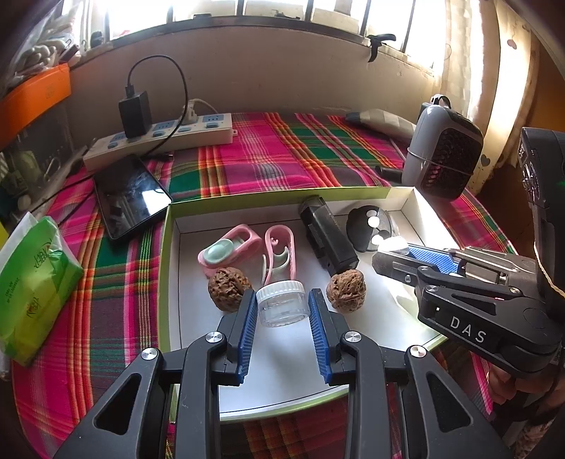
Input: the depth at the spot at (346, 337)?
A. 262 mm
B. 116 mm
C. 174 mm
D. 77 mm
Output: D
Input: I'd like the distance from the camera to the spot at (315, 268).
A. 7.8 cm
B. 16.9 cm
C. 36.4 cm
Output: B
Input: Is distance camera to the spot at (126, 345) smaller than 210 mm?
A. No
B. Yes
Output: B
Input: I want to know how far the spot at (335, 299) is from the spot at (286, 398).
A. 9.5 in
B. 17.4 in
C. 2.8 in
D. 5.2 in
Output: C
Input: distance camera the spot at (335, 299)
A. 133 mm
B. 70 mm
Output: A
